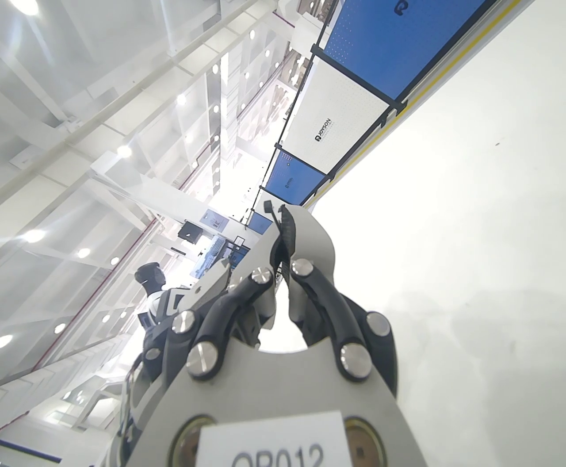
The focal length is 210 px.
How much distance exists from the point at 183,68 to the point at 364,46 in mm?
5754

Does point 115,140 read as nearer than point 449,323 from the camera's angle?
No

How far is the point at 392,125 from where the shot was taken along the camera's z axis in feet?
6.594

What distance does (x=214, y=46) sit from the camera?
5.744 metres

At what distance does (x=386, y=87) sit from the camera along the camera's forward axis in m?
1.944

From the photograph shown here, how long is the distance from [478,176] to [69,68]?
6.828 metres

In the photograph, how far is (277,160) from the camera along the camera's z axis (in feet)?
10.819

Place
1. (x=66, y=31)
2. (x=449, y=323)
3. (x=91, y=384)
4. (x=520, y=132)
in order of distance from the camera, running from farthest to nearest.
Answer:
(x=91, y=384)
(x=66, y=31)
(x=520, y=132)
(x=449, y=323)

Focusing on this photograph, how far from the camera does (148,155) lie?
5.769 m

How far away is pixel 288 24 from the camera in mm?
6806

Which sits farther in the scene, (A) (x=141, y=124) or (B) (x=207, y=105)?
(B) (x=207, y=105)

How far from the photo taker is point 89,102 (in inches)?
180.03

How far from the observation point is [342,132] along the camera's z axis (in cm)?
248.3

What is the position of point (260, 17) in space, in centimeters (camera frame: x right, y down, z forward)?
(-81.8, -655.5, 629.2)

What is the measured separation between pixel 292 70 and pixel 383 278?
8887mm

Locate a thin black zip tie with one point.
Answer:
[268,207]

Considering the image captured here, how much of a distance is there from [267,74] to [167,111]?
3.818 m

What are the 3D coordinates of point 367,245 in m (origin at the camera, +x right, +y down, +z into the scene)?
(0.126, 0.034, 0.307)
